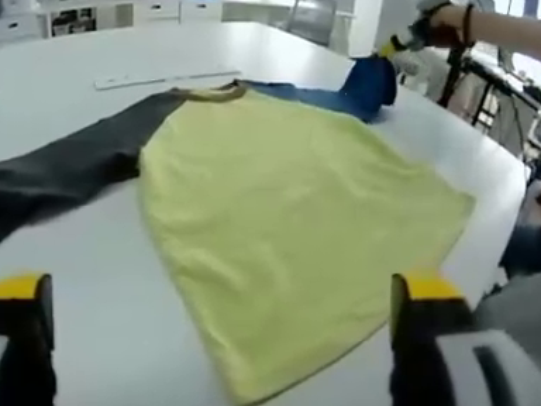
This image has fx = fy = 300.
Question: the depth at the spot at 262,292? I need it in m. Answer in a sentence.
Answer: Measured from the camera, the spot at 262,292 is 0.215 m away.

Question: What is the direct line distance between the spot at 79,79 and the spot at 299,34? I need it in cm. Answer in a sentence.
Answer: distance from the spot at 79,79 to the spot at 299,34 is roughly 274.5 cm

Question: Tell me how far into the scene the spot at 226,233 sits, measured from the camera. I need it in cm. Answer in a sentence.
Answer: Relative to the camera, the spot at 226,233 sits at a depth of 25.2 cm.

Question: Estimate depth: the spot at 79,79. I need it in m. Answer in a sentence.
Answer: Seen from the camera, the spot at 79,79 lies at a depth of 0.453 m.

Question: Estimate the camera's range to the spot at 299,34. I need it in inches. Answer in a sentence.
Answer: The spot at 299,34 sits 105.3 in from the camera.

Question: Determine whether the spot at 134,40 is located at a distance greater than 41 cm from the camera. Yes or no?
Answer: Yes

